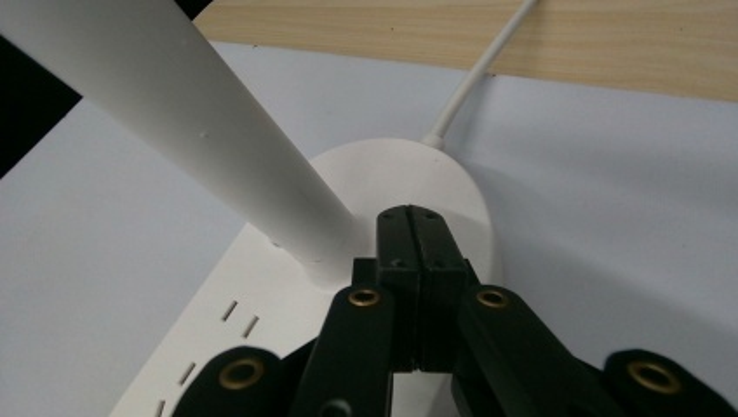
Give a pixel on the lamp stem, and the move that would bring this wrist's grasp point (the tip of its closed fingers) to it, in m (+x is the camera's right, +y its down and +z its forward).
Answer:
(216, 138), offset (-0.038, -0.020, -0.040)

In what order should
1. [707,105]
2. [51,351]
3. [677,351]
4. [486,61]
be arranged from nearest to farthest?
[677,351] < [707,105] < [486,61] < [51,351]

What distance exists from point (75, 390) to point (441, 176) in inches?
8.20

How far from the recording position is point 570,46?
0.204 metres

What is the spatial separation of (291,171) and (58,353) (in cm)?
21.3

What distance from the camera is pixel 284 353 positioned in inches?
4.33

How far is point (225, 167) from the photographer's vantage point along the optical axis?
0.078 metres

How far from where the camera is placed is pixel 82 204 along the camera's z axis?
0.281 metres

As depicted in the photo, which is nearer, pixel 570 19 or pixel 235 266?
pixel 235 266

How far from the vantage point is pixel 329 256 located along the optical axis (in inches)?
4.46

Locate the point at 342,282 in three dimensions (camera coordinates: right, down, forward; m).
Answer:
(-0.008, 0.023, 0.117)

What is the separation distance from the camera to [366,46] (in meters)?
0.275

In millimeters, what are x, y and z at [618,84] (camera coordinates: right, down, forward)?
(121, -60, 182)

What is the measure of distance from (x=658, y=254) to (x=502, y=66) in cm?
13.7

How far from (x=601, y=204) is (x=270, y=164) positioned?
117mm

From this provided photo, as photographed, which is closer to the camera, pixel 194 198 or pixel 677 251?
pixel 677 251

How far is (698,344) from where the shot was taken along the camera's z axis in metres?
0.104

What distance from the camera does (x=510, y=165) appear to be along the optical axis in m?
0.157

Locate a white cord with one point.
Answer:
(474, 77)
